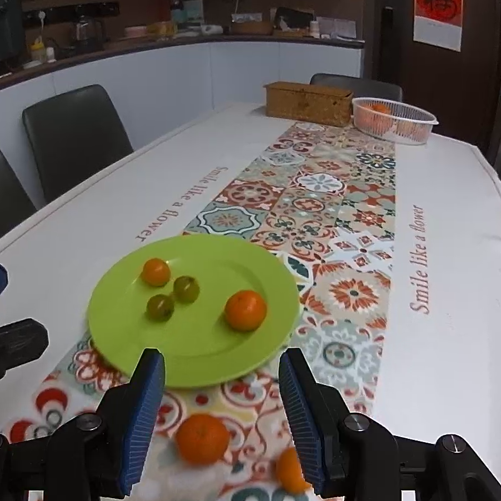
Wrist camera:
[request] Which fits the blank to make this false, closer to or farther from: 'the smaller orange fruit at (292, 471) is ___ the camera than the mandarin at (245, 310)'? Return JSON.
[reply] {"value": "farther from"}
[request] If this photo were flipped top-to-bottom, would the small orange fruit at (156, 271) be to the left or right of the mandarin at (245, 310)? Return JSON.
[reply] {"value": "left"}
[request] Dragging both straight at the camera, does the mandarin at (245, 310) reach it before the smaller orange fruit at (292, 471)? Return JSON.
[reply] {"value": "no"}
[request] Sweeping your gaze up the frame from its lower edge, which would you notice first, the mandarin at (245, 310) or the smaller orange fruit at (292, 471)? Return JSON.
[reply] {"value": "the smaller orange fruit"}
